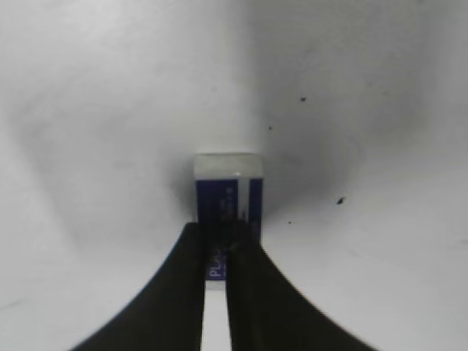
(1) Figure out the distance from the fingertips to the blue-sleeved white rectangular eraser at pixel (x=228, y=194).
Solution: 2.2 cm
